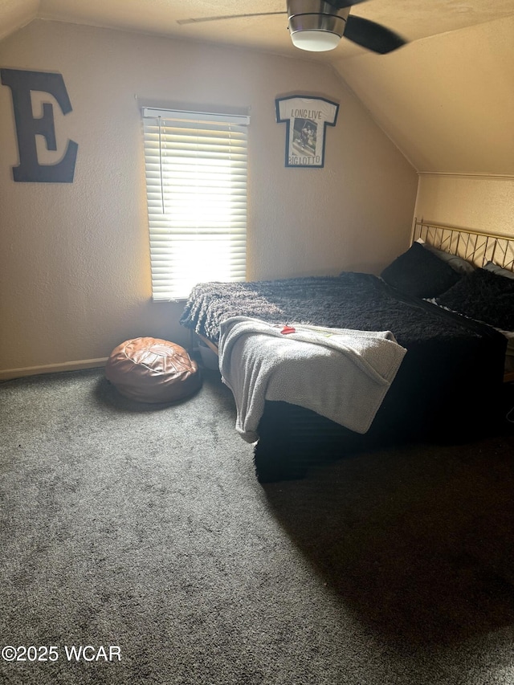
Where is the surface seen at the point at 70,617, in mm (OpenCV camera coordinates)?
(-655, 967, 1691)

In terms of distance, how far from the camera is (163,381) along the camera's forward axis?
10.5 feet

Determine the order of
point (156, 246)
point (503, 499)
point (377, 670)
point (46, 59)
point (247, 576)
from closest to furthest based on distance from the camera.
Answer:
point (377, 670) → point (247, 576) → point (503, 499) → point (46, 59) → point (156, 246)

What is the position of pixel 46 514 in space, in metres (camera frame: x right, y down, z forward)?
(-0.95, 0.78, 2.19)

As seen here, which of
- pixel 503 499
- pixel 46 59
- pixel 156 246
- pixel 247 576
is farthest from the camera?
pixel 156 246

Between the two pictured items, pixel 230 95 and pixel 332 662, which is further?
pixel 230 95

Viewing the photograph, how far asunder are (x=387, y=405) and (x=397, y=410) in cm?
8

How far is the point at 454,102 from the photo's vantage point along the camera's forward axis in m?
3.13

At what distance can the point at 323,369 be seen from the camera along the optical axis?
2.31 m

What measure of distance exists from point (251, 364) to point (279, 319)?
0.56m

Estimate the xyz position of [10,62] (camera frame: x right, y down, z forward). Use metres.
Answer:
(-1.51, -1.72, 2.96)

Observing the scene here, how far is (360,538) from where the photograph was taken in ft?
6.88

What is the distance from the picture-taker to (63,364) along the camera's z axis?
3.64 metres

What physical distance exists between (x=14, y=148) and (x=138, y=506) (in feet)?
7.88

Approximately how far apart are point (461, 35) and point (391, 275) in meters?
1.82

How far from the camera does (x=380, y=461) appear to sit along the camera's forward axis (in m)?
2.66

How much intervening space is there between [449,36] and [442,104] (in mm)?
607

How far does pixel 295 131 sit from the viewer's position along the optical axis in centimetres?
375

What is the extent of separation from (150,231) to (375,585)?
276cm

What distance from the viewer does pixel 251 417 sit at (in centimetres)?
231

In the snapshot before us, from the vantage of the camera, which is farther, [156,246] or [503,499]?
[156,246]

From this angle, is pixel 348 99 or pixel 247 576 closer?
pixel 247 576

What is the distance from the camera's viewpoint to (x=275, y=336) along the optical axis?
2561 millimetres
